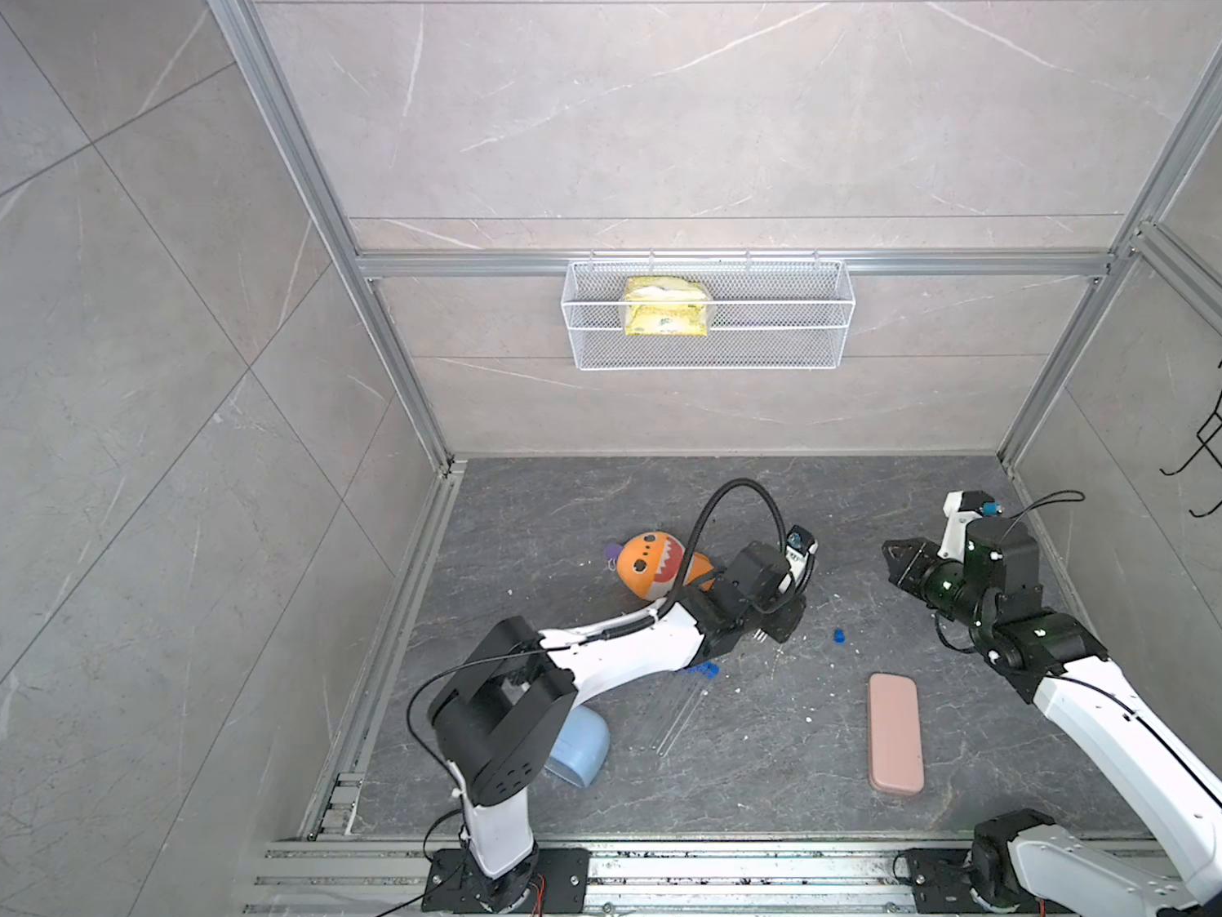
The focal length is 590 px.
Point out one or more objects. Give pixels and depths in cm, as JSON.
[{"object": "pink rectangular case", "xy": [894, 767], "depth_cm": 82.1}, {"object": "white wire basket", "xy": [756, 324], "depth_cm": 95.8}, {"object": "yellow packet in basket", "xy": [677, 311], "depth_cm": 88.2}]
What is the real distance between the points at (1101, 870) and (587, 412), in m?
1.02
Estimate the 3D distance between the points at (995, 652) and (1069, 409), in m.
0.73
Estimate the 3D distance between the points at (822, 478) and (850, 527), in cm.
12.7
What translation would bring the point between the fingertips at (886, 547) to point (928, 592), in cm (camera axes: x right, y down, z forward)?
1.2, 4.5, -11.2
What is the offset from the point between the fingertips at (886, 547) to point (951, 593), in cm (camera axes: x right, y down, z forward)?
2.6, 4.1, -14.3
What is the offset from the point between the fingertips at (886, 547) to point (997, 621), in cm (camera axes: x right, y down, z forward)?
4.2, 6.0, -21.1
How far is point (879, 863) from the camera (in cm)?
77.1
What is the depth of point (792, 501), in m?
1.16
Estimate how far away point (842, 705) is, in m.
0.91
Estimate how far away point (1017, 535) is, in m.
0.59
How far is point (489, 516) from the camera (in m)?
1.14
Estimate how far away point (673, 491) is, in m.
1.18
